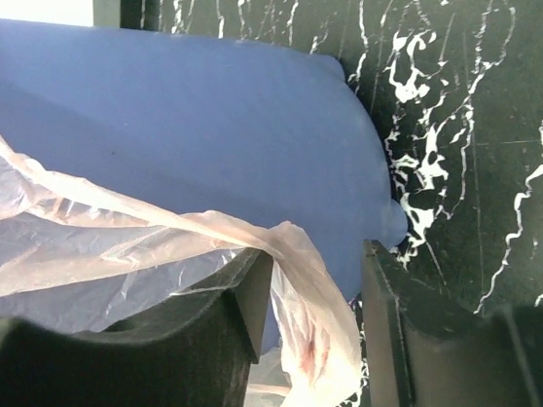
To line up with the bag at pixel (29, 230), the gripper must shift left.
